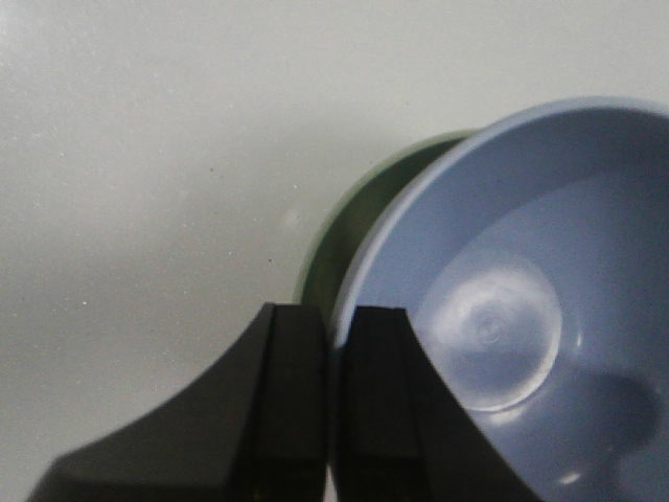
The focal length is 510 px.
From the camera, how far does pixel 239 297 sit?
0.212m

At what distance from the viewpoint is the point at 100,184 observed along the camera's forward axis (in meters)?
0.201

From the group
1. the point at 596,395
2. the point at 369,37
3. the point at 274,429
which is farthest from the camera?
the point at 369,37

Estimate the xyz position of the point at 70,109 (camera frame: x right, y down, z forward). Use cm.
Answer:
(-10.2, -4.6, 19.9)

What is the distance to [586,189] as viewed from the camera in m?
0.153

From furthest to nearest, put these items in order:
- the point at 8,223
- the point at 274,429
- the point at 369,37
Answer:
the point at 369,37
the point at 8,223
the point at 274,429

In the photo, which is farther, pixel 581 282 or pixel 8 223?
pixel 8 223

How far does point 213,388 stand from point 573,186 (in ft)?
0.394

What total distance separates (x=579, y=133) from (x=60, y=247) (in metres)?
0.185

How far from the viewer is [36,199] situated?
0.647 feet

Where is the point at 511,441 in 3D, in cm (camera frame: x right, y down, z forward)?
(5.6, 6.8, 16.4)

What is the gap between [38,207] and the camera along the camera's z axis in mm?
198

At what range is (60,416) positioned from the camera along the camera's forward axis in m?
0.201

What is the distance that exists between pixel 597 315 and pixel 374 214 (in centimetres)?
7.9

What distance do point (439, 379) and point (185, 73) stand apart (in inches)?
6.51

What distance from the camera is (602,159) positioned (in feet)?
0.472

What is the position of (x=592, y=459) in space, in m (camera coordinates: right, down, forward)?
(0.080, 0.072, 0.160)

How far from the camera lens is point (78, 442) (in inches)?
7.96

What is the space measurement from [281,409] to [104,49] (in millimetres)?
174

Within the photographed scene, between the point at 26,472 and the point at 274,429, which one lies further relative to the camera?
the point at 26,472

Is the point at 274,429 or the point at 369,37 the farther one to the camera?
the point at 369,37

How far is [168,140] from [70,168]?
0.125 feet

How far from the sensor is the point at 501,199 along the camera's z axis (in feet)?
0.496
